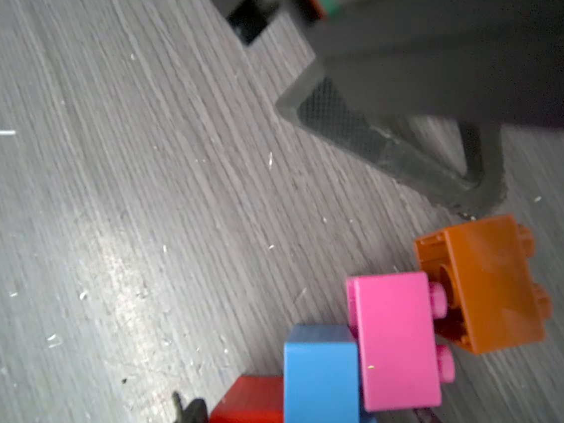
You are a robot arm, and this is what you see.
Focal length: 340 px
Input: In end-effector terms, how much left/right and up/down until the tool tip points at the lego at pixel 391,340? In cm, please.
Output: 1.7 centimetres right, 2.6 centimetres up
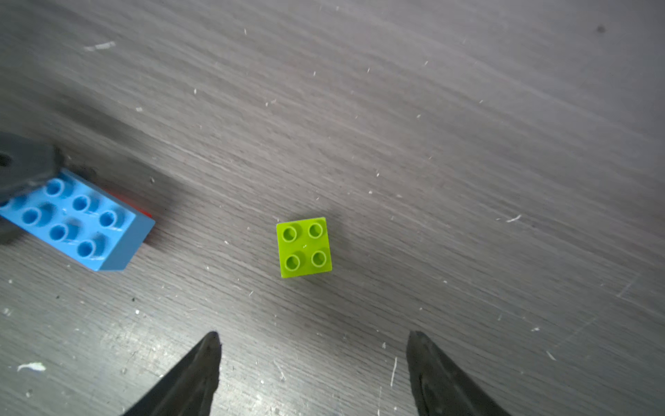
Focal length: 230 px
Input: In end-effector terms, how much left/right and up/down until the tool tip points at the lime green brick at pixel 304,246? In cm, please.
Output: 1.2 centimetres left, 0.8 centimetres up
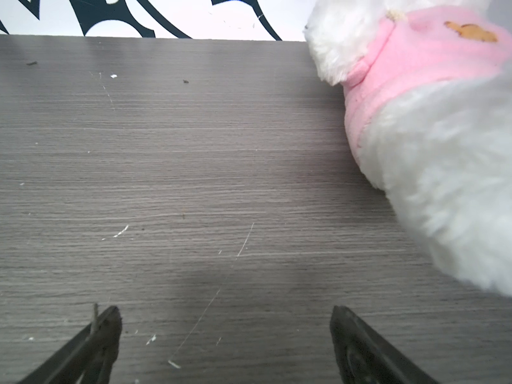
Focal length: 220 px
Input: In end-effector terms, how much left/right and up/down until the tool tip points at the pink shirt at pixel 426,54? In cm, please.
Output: 11.1 centimetres right, 9.9 centimetres up
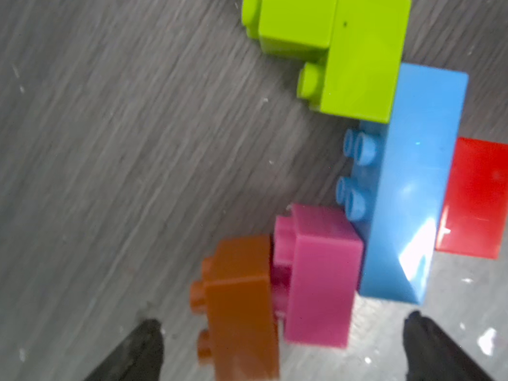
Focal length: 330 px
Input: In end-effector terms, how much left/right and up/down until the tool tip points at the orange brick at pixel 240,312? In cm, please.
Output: 1.0 centimetres left, 1.2 centimetres up
